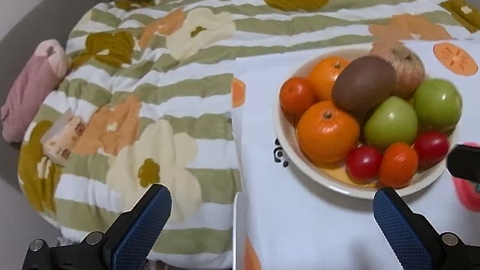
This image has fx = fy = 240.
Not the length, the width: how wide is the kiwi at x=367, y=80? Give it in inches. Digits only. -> 1.7
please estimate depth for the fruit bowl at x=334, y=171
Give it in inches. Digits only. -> 8.8
